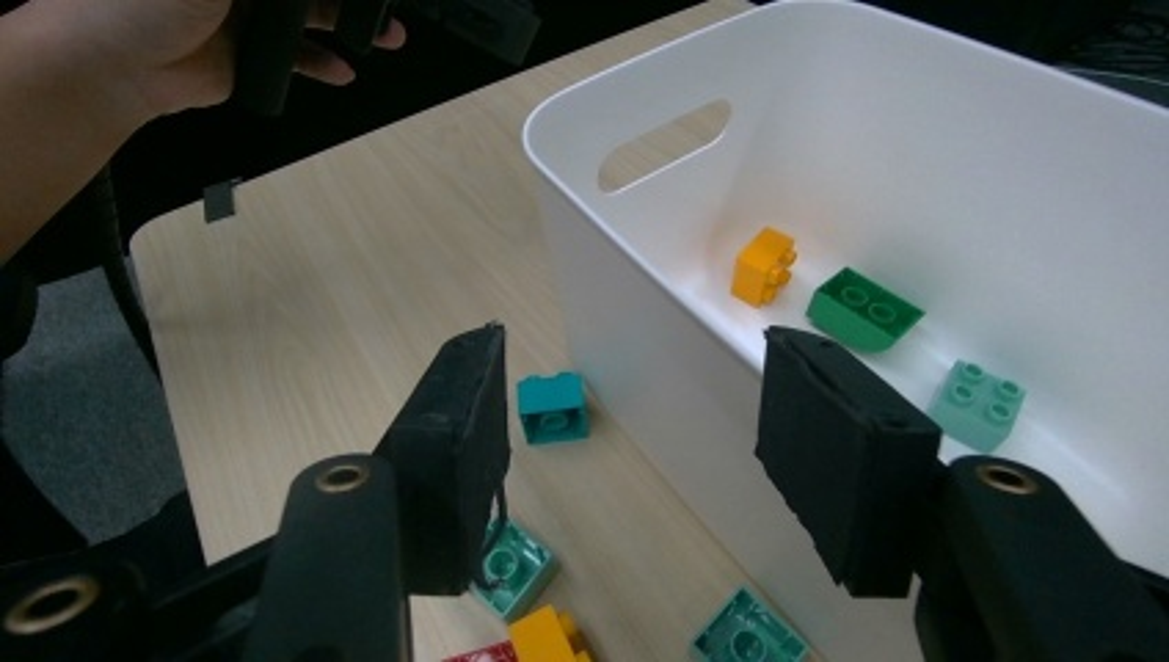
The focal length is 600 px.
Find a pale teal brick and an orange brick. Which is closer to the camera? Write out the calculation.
Pale teal brick: pixel (977, 404), depth: about 27.4 cm
Orange brick: pixel (762, 263), depth: about 32.4 cm
Depths: 27.4 < 32.4
Closer to the camera: pale teal brick
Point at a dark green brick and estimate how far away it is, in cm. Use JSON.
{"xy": [864, 307], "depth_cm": 31.6}
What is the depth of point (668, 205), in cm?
31.7
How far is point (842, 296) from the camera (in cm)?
31.9
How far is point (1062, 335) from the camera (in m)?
0.262
